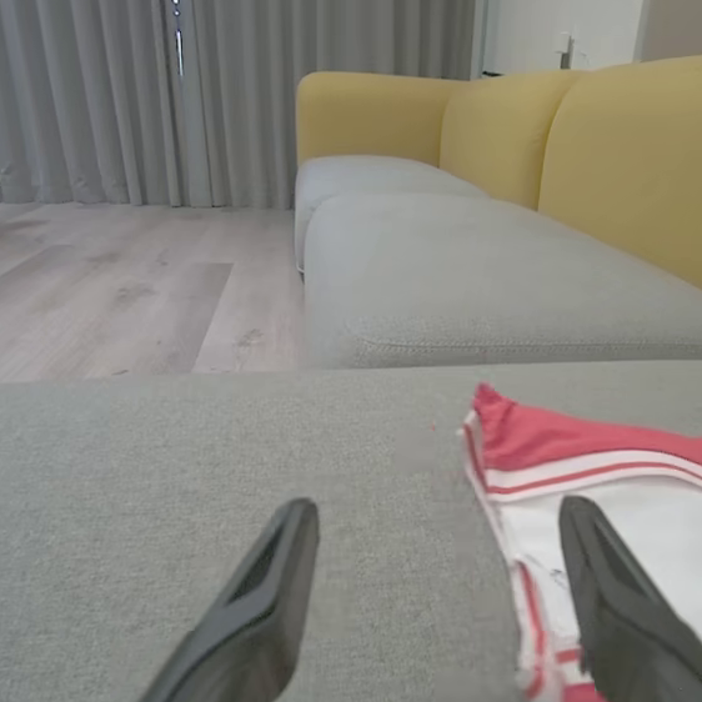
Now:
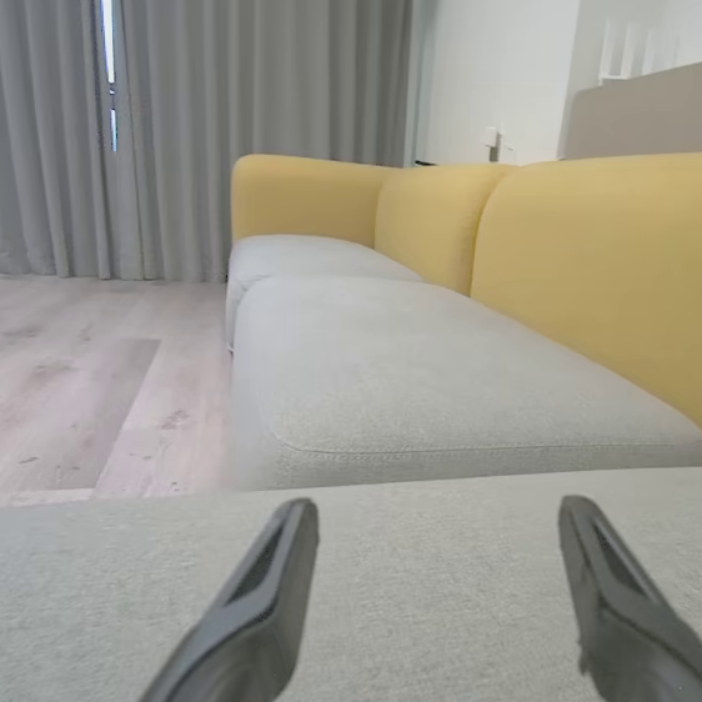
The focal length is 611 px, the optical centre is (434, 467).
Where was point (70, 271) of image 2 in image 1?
[143, 199]
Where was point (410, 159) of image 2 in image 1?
[477, 70]
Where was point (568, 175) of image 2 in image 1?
[641, 78]
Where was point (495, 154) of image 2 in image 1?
[566, 60]
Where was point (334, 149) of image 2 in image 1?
[398, 64]
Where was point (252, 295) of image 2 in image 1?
[320, 214]
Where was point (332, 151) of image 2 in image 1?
[397, 66]
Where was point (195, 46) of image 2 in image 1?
out of view
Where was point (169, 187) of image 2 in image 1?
[234, 111]
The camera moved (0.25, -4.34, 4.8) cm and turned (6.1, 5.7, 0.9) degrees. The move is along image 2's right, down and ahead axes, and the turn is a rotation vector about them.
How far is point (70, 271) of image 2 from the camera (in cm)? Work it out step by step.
In image 1: (143, 199)
Lens distortion: small
Without the rotation = (143, 199) rotated by (-6.1, -5.7, -0.9) degrees = (74, 266)
Shift in y = 266 − 271 = -5 px, too small to triangulate
Depth by eye ≈ 313.6 cm
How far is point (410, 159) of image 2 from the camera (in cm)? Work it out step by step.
In image 1: (477, 70)
Lens distortion: too large to triangulate
Depth by eye ≈ 325.2 cm
